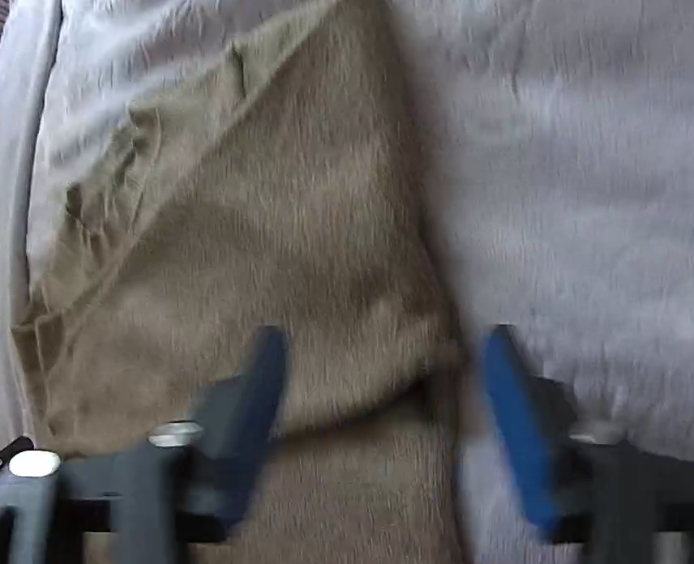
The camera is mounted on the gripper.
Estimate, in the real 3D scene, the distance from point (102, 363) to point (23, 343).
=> 20.1 cm.
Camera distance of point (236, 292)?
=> 20.4 cm.
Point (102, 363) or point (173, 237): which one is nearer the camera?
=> Point (173, 237).
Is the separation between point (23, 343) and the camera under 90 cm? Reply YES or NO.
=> YES.
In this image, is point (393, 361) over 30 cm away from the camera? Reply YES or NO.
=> NO.
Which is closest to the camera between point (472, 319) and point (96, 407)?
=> Point (472, 319).
